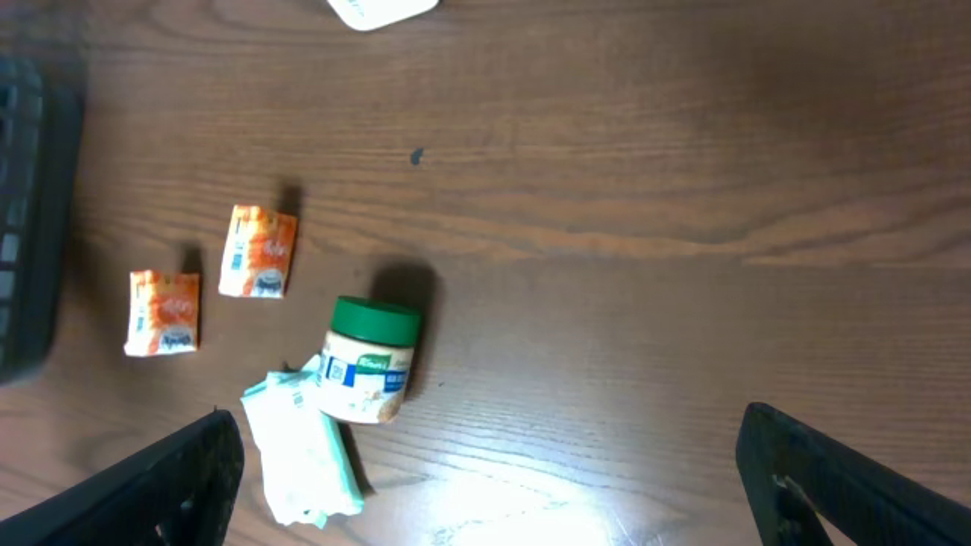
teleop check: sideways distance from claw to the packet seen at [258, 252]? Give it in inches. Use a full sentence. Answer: Measured sideways from the fingers, the position of the packet seen at [258, 252] is 7.3 inches to the left.
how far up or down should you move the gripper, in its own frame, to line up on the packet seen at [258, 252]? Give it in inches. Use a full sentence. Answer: For the arm to point straight at the packet seen at [258, 252], its up/down shift in the gripper frame is 3.3 inches down.
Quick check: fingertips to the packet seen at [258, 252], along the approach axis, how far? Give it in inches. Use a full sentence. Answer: The approach-axis offset between the TCP and the packet seen at [258, 252] is 11.9 inches.
